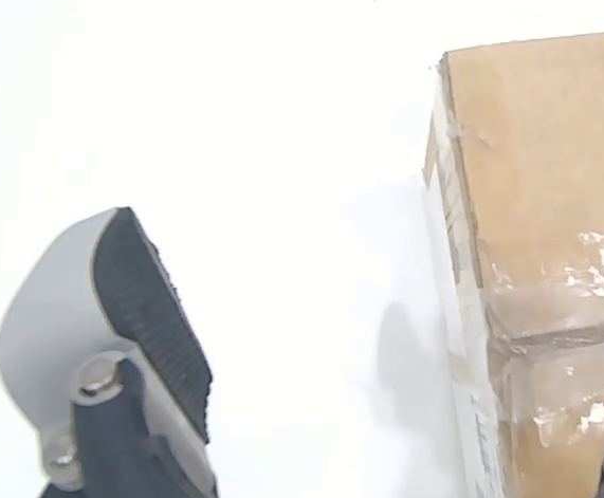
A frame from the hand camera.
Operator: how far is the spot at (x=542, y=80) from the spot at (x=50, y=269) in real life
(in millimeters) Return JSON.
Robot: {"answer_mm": 179}
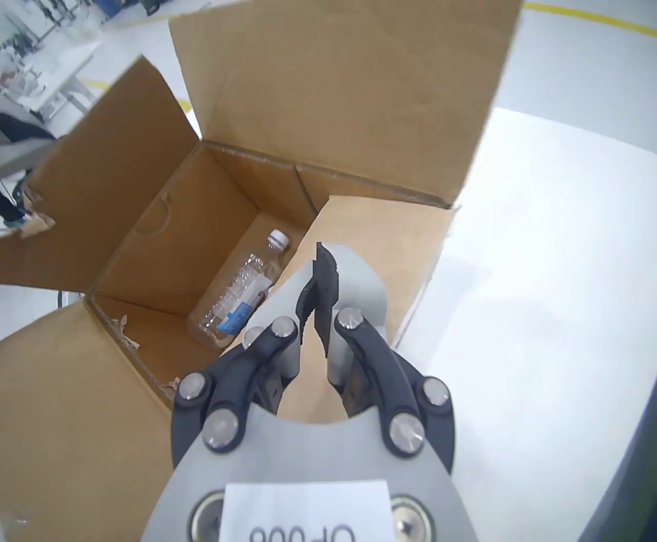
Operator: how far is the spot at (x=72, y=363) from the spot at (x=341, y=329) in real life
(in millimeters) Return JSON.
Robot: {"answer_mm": 263}
